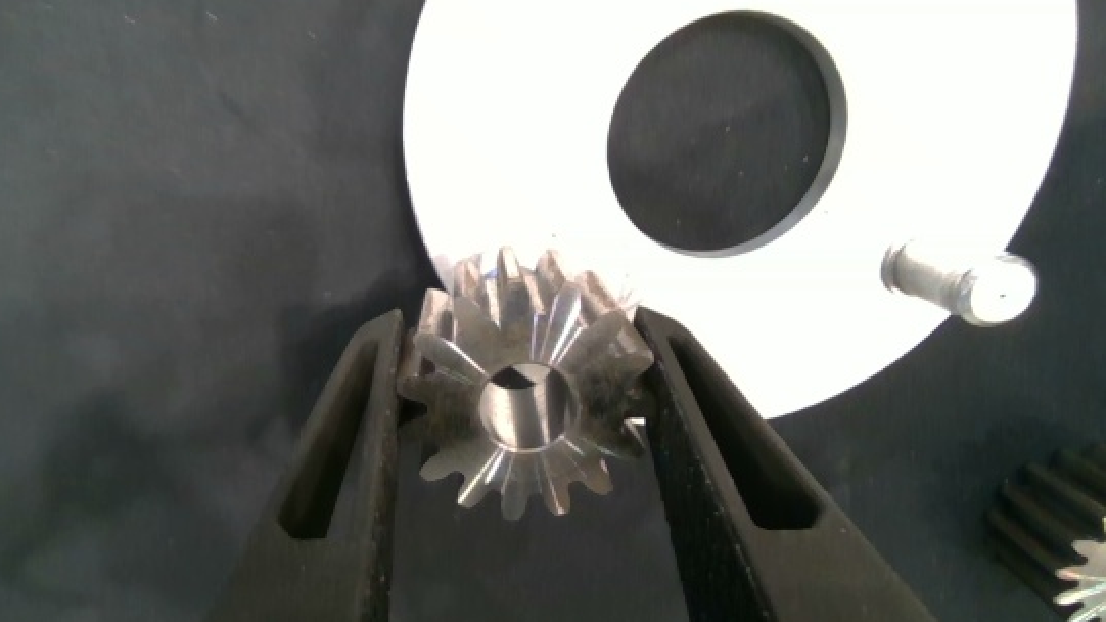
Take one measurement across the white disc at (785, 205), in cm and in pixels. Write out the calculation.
Physical size ≈ 13.2 cm
Opposite edges: (413, 205), (1027, 205)
Size in pixels = 1027 - 413 = 614 px
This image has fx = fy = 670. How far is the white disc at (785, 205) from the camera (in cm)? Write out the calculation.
Distance from the camera = focal length × physical size / size in pixels = 670 × 13.2 / 614 = 14.4 cm
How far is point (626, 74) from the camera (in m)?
0.134
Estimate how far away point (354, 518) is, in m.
0.077
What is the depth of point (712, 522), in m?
0.080
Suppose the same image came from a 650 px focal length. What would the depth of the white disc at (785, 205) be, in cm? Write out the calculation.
Distance from the camera = focal length × physical size / size in pixels = 650 × 13.2 / 614 = 14.0 cm
